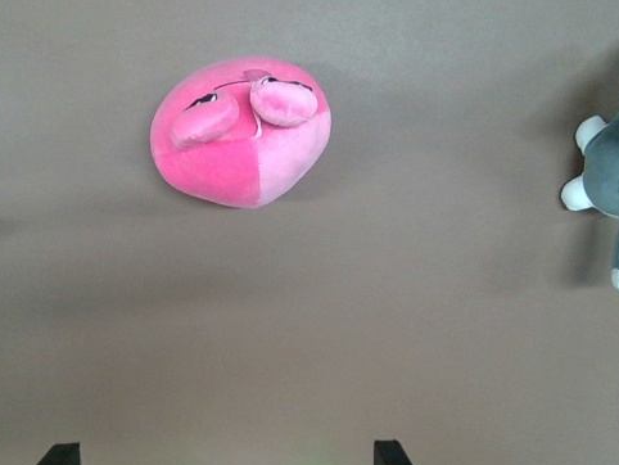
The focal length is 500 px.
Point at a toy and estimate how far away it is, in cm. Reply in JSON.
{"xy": [239, 130], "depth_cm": 43.8}
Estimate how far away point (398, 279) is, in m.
0.646
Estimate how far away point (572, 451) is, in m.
0.729
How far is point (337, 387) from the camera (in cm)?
69.6
